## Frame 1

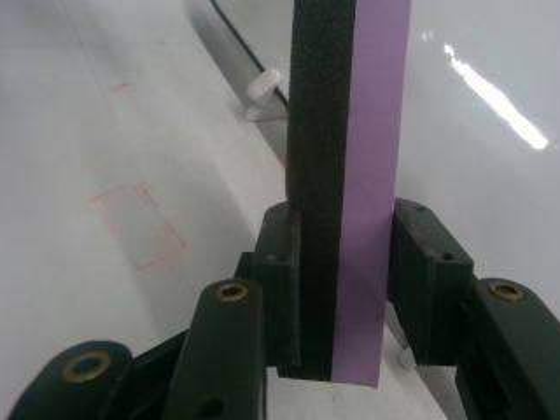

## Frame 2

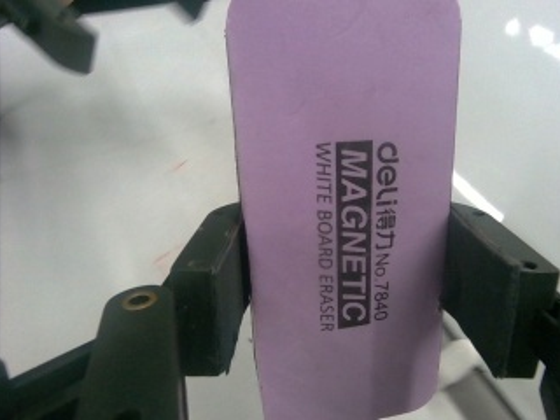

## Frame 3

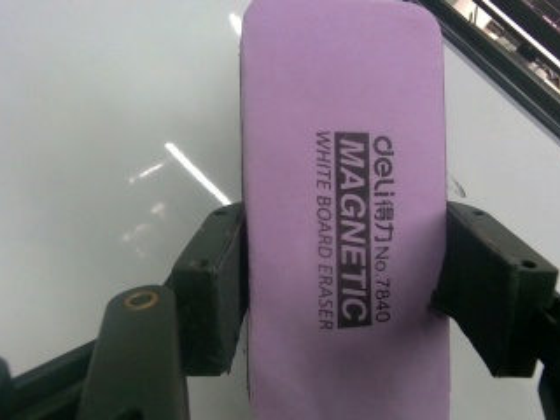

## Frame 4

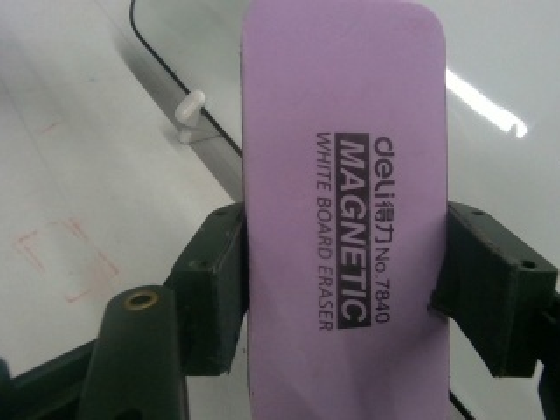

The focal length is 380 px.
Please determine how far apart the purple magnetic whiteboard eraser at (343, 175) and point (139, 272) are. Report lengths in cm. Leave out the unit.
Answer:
13.9
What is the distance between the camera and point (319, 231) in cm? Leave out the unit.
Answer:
8.6
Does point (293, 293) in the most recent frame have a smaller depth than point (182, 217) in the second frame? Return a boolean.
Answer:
true
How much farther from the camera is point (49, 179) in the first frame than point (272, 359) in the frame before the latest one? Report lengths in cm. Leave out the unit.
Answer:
9.6
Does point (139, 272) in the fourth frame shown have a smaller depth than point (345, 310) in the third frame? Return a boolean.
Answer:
false
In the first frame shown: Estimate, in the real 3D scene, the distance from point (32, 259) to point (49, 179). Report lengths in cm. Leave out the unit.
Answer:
4.2
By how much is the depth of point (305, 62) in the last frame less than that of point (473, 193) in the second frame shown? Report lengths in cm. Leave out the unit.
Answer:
17.5
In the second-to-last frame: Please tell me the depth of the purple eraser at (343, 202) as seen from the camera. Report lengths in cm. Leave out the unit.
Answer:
8.4
